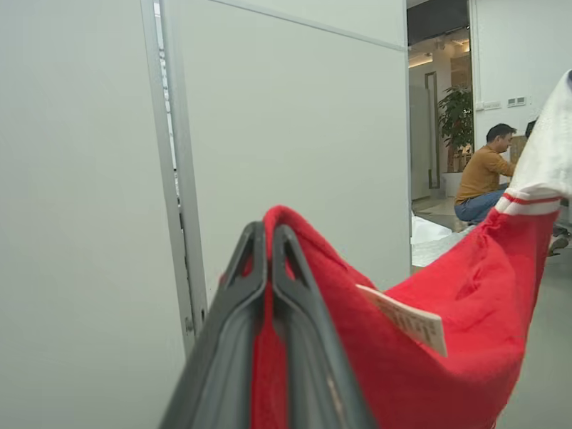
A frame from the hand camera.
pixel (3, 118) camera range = 447 millimeters.
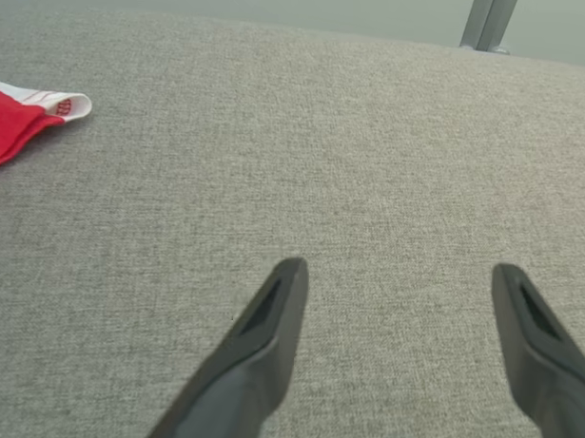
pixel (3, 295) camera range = 171 millimeters.
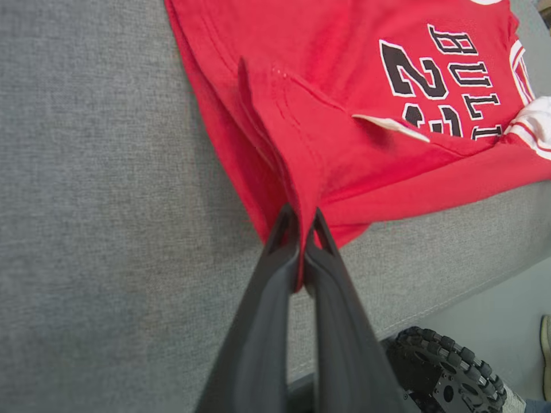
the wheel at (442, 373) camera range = 418 millimeters.
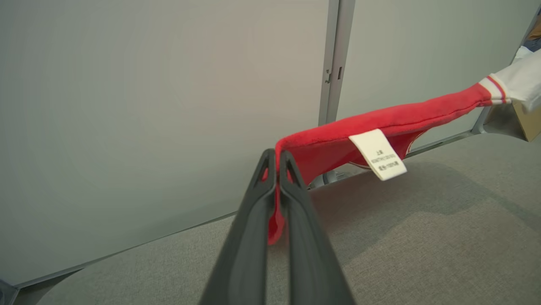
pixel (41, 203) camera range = 367 millimeters.
